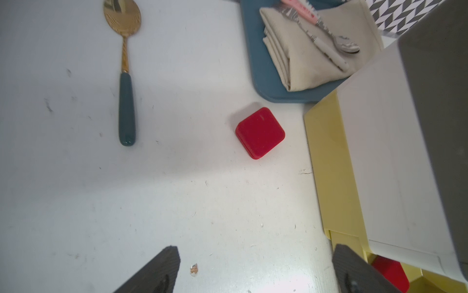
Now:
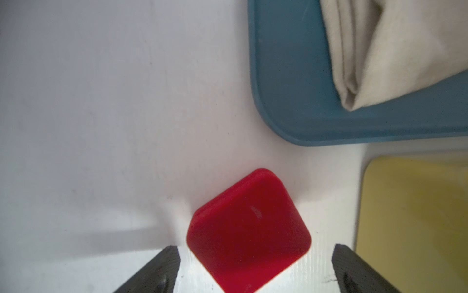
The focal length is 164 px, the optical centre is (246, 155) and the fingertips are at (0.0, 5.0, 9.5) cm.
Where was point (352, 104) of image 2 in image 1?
[289, 89]
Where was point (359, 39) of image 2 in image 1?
[286, 69]
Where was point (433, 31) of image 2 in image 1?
[310, 65]
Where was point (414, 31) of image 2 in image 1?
[302, 65]
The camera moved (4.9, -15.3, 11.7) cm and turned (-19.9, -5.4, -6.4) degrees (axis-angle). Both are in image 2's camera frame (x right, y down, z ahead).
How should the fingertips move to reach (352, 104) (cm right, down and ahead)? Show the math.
Same point in image 1: (289, 89)
Lens distortion: small, but non-square pixels can throw off triangulation
Estimated depth ≈ 10.3 cm
Right of the camera ≈ 6.6 cm
Down from the camera ≈ -3.0 cm
From the fingertips = (right, down, depth) − fingertips = (6.6, -3.0, 10.3) − (0.0, 5.0, 9.5) = (6.6, -8.0, 0.8) cm
Would the fingertips close on that exact spot? no
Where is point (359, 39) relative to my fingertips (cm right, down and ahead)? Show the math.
Same point in image 1: (286, 69)
Lens distortion: small, but non-square pixels can throw off triangulation
Estimated depth ≈ 9.2 cm
Right of the camera ≈ 6.3 cm
Down from the camera ≈ -6.1 cm
From the fingertips = (right, down, depth) − fingertips = (6.3, -6.1, 9.2) − (0.0, 5.0, 9.5) = (6.3, -11.1, -0.3) cm
Would the fingertips close on that exact spot? no
